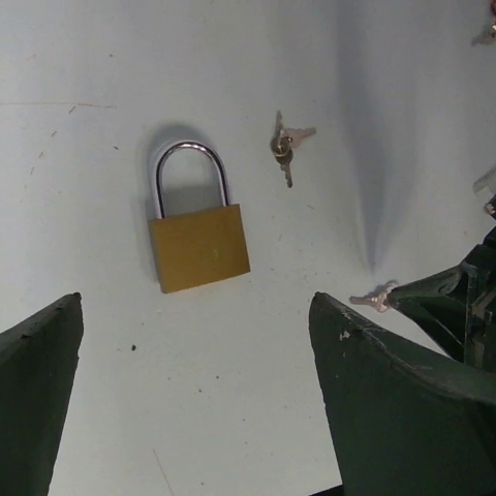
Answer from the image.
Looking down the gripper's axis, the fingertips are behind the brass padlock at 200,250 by eleven centimetres.
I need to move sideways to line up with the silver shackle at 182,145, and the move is one centimetre to the left.
